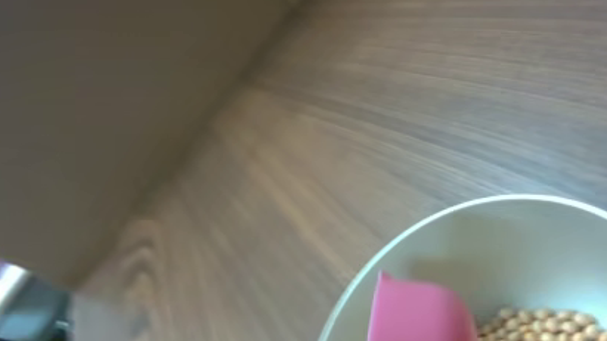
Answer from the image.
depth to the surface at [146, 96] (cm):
86.0
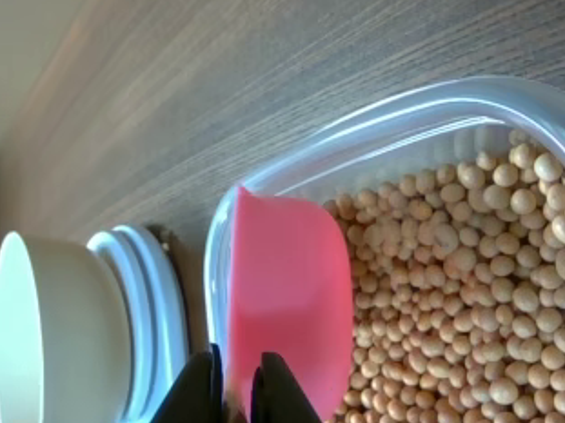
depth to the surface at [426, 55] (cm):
23.2
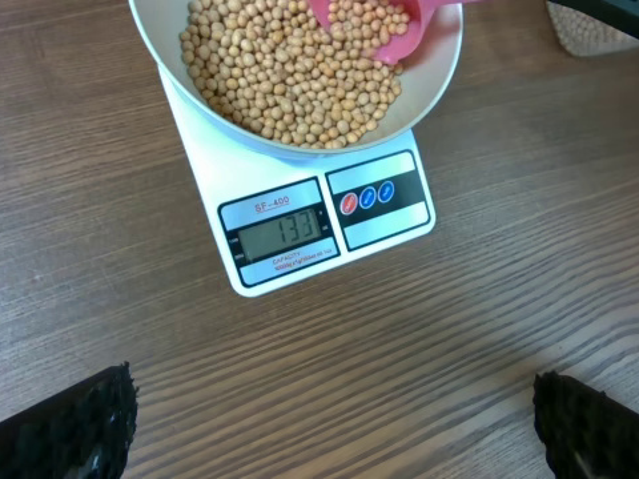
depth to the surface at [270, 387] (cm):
28.9
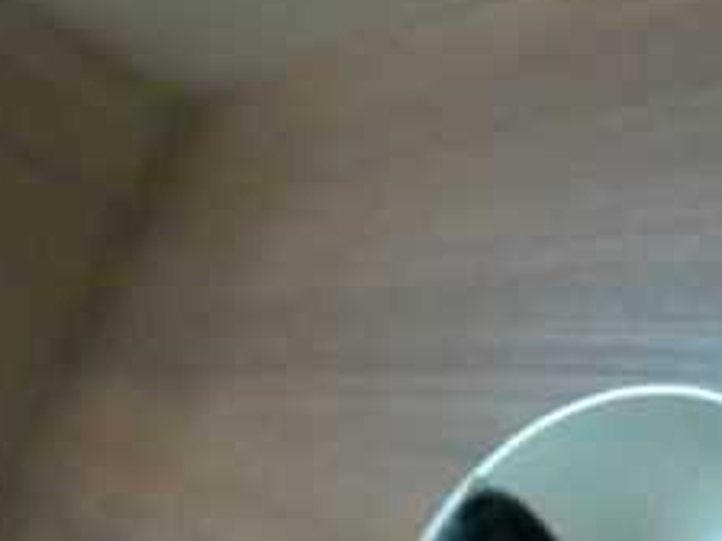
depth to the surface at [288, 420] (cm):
60.2
